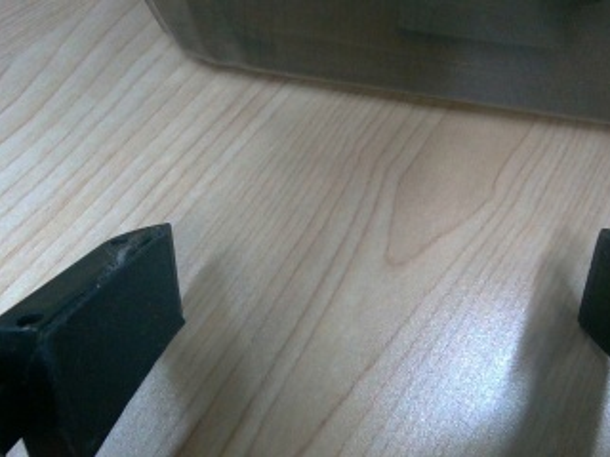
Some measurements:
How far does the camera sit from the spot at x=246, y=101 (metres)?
0.123 m.
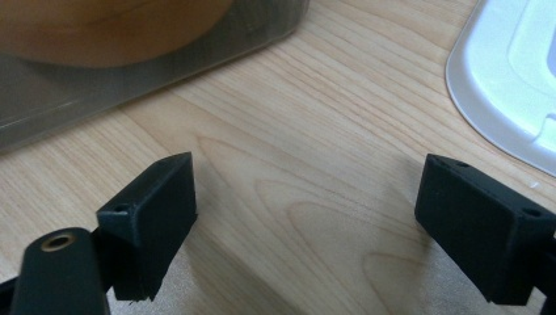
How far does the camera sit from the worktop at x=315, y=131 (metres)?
0.117 m.
